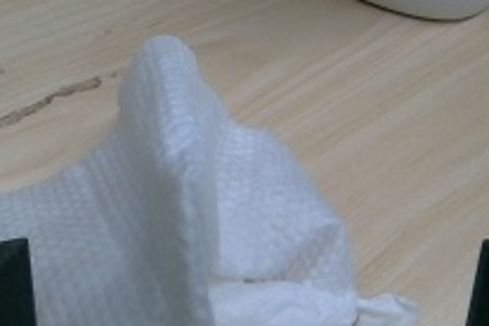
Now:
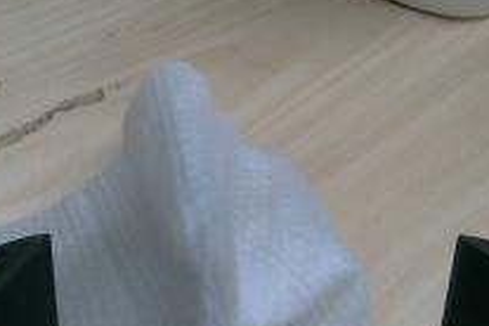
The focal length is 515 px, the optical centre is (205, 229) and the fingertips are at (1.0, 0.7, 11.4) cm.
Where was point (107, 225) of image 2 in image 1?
[101, 189]
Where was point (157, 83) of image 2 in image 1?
[147, 52]
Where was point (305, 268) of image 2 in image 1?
[286, 222]
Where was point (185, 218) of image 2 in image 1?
[173, 177]
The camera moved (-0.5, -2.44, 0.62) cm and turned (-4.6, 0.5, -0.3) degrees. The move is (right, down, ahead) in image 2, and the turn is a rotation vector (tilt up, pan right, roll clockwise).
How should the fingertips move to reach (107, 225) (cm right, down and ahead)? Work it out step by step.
Same point in image 1: (101, 189)
Lens distortion: small
With the camera's turn undone = (101, 189) rotated by (4.6, -0.5, 0.3) degrees = (96, 146)
Shift in y = 146 − 225 = -79 px
Pixels from centre = 146 − 229 = -83 px
Depth = (focal length × move down − pixels from centre × move ahead) ÷ shift = (515 × (-2.44) − (-83) × 0.62) ÷ (-79) = (-1256.6 − (-51.46)) ÷ (-79) = -1205.14 ÷ (-79) = 15.3 cm
Right of the camera = (x − centre x) × depth ÷ focal length = (107 − 205) × 15.3 ÷ 515 = -2.9 cm
Down from the camera = (y − centre y) × depth ÷ focal length = (225 − 229) × 15.3 ÷ 515 = -0.1 cm
From the fingertips = (right, down, depth) − fingertips = (-2.9, -0.1, 15.3) − (1.0, 0.7, 11.4) = (-3.9, -0.8, 3.9) cm
Between the fingers? no
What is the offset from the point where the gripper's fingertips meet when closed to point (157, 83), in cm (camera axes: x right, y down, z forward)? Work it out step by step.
Same point in image 1: (147, 52)
Lens distortion: small
With the camera's turn undone = (147, 52) rotated by (4.6, -0.5, 0.3) degrees = (142, 4)
Shift in y = 4 − 83 = -79 px
Pixels from centre = 4 − 229 = -225 px
Depth = (focal length × move down − pixels from centre × move ahead) ÷ shift = (515 × (-2.44) − (-225) × 0.62) ÷ (-79) = (-1256.6 − (-139.5)) ÷ (-79) = -1117.1 ÷ (-79) = 14.1 cm
Right of the camera = (x − centre x) × depth ÷ focal length = (157 − 205) × 14.1 ÷ 515 = -1.3 cm
Down from the camera = (y − centre y) × depth ÷ focal length = (83 − 229) × 14.1 ÷ 515 = -4.0 cm
From the fingertips = (right, down, depth) − fingertips = (-1.3, -4.0, 14.1) − (1.0, 0.7, 11.4) = (-2.3, -4.7, 2.7) cm
Between the fingers? no
